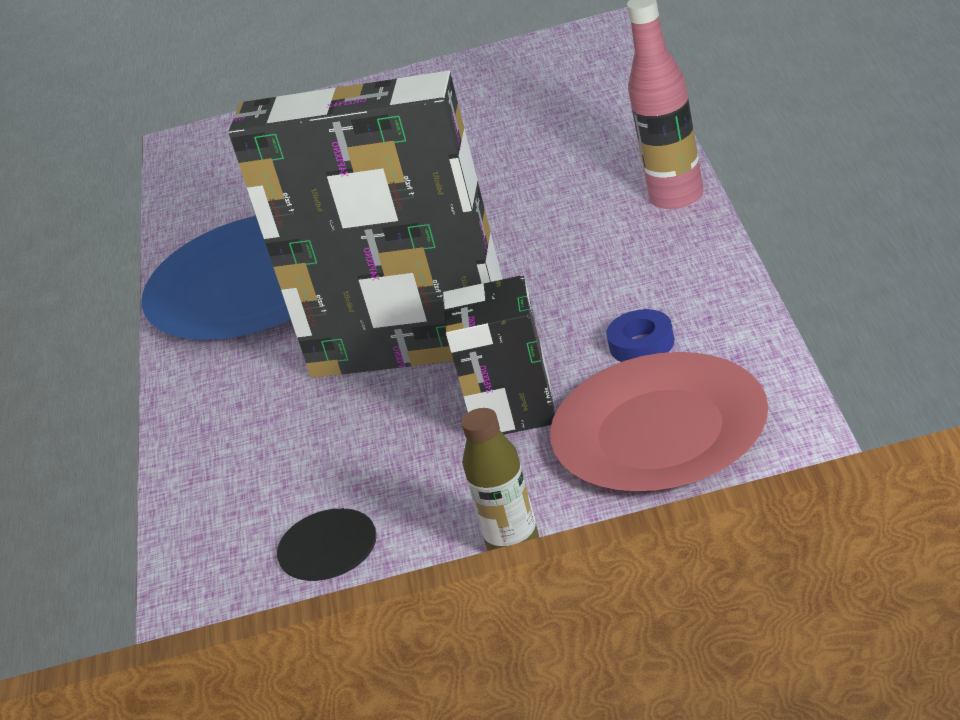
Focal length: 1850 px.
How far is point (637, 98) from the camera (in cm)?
192.6
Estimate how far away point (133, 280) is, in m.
3.40
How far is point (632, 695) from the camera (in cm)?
119.7
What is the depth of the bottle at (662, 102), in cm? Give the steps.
Actual size ≈ 5.8 cm
Opposite edges: (632, 108), (687, 98)
Apparent size = sqrt((687 - 632)^2 + (108 - 98)^2) = 56 px
Distance from the camera = focal length * actual size / apparent size = 1850 * 5.8 / 56 = 191.6 cm
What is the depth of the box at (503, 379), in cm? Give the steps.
Actual size ≈ 14.3 cm
Opposite edges: (480, 284), (516, 431)
Apparent size = sqrt((516 - 480)^2 + (431 - 284)^2) = 151 px
Distance from the camera = focal length * actual size / apparent size = 1850 * 14.3 / 151 = 175.2 cm
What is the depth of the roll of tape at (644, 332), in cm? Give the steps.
Actual size ≈ 6.2 cm
Opposite edges: (608, 340), (671, 327)
Apparent size = sqrt((671 - 608)^2 + (340 - 327)^2) = 64 px
Distance from the camera = focal length * actual size / apparent size = 1850 * 6.2 / 64 = 179.2 cm
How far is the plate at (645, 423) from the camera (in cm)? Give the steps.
Actual size ≈ 19.7 cm
Opposite edges: (551, 441), (766, 402)
Apparent size = sqrt((766 - 551)^2 + (441 - 402)^2) = 219 px
Distance from the camera = focal length * actual size / apparent size = 1850 * 19.7 / 219 = 166.4 cm
